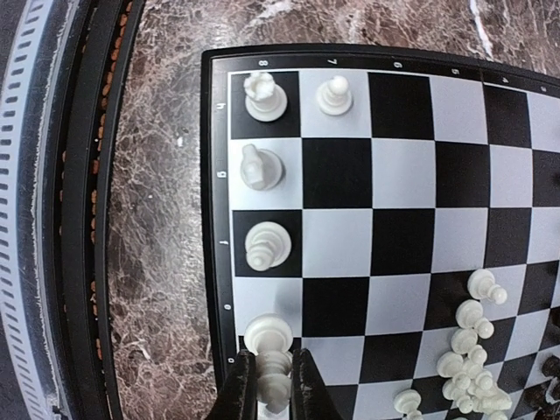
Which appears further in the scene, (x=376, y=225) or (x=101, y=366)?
(x=101, y=366)

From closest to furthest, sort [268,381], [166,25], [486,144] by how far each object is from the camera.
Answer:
[268,381] < [486,144] < [166,25]

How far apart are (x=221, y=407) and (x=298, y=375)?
23mm

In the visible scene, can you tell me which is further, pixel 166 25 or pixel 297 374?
pixel 166 25

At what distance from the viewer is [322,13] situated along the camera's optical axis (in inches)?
5.38

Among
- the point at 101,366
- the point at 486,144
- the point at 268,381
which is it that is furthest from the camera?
the point at 101,366

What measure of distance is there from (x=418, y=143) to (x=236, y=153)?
8.3 centimetres

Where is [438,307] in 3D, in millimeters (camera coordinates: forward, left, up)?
(130, -84, -49)

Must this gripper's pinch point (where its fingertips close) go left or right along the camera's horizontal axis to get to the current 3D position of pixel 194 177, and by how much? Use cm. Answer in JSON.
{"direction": "left", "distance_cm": 4.0}

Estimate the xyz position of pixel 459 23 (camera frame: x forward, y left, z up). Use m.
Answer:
(0.129, -0.111, 0.110)

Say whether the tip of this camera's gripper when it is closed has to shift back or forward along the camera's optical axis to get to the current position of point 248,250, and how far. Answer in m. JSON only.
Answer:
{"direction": "forward", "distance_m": 0.034}

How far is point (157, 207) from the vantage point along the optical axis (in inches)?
6.10

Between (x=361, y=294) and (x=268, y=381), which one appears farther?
(x=361, y=294)

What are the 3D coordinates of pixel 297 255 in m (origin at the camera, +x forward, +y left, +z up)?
(0.134, -0.011, -0.020)

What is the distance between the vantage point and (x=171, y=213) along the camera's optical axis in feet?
0.51

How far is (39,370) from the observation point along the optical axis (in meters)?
0.18

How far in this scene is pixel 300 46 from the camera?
124mm

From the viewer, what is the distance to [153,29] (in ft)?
0.47

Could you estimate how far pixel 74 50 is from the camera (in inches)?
5.92

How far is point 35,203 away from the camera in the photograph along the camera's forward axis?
0.16m

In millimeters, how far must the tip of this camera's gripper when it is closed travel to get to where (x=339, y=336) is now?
55

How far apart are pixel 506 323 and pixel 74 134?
11.12 inches

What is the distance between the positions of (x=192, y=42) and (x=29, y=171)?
138 millimetres

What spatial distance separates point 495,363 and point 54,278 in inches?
11.55

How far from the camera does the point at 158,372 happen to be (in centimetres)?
16.7

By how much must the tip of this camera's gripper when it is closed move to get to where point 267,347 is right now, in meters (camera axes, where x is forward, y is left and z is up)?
(0.010, 0.002, 0.001)

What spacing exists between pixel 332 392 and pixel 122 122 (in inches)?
7.49
